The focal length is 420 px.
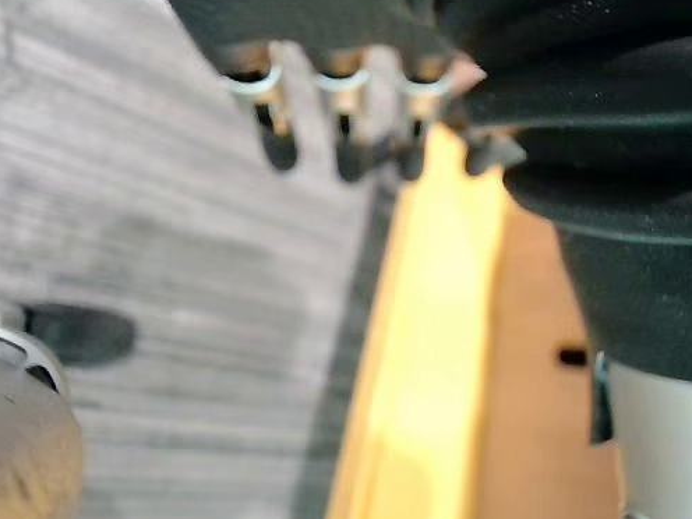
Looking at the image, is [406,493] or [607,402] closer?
[607,402]

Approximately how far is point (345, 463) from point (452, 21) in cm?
49.2

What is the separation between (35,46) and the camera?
0.500 metres

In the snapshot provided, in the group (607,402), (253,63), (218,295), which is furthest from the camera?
(218,295)

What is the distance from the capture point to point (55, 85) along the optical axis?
50.7cm

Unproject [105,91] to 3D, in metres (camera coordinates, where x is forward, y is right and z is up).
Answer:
(0.534, -0.295, 0.206)

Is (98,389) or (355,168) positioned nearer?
(355,168)

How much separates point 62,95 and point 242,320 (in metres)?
0.344

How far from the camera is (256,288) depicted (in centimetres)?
60.8

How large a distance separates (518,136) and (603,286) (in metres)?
0.030

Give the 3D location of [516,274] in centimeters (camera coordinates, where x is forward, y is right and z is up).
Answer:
(55.0, 22.5, -2.0)

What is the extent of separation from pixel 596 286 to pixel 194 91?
2.047 ft

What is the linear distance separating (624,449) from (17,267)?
22.31 inches

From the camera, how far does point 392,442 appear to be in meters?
0.459

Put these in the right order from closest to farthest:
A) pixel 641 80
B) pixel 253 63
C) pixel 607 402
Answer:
pixel 641 80 < pixel 607 402 < pixel 253 63

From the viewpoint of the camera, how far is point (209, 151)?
594 millimetres

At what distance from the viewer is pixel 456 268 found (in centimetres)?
54.2

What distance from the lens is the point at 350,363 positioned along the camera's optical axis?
67.9 centimetres

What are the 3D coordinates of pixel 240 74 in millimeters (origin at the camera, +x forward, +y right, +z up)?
(133, -33, 57)

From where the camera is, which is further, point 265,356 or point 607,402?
point 265,356

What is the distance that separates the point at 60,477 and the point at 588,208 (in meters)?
0.167

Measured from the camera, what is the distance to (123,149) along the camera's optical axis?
0.538m

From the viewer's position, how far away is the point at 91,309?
503 millimetres
